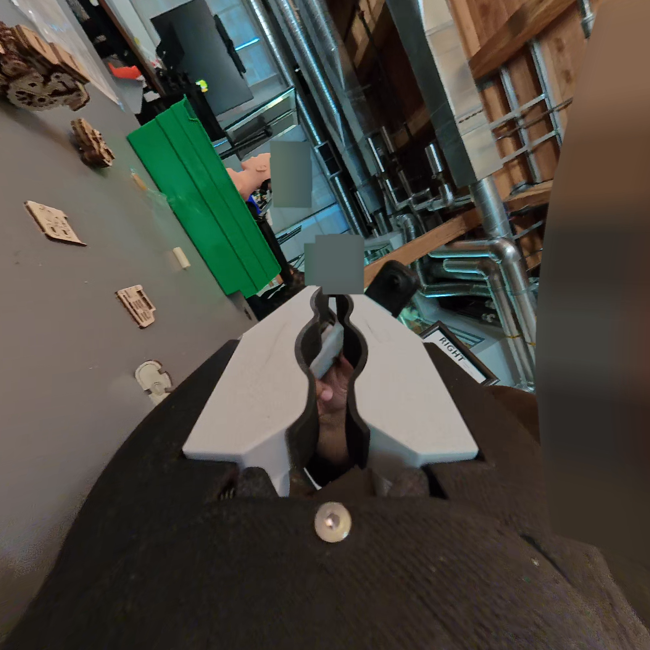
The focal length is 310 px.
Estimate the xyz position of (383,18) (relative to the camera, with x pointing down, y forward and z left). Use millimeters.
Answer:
(-3512, 3337, -681)

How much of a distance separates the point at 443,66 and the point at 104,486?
315.8 centimetres

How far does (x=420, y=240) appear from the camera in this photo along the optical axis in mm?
3054

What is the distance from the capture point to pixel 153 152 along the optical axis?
44.8 centimetres

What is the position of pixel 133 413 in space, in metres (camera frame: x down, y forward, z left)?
(0.045, 0.165, 0.098)

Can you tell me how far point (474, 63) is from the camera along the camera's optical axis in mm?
2480

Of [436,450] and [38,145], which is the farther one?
[38,145]

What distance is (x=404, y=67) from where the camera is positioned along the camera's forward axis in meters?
3.626

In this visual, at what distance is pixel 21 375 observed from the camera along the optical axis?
0.395 ft

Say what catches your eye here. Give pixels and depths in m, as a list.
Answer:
- green bin (205, 200): 0.473 m

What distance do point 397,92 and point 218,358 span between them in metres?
5.087

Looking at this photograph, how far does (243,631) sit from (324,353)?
8.00 inches

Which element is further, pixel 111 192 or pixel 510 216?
pixel 510 216

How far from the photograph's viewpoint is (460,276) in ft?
11.551

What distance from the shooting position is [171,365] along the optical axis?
0.229 meters

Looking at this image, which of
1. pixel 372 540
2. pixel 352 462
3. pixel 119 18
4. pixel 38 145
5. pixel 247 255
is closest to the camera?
pixel 372 540

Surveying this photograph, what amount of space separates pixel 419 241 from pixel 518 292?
103.1 centimetres

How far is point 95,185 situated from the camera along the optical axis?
0.266 meters
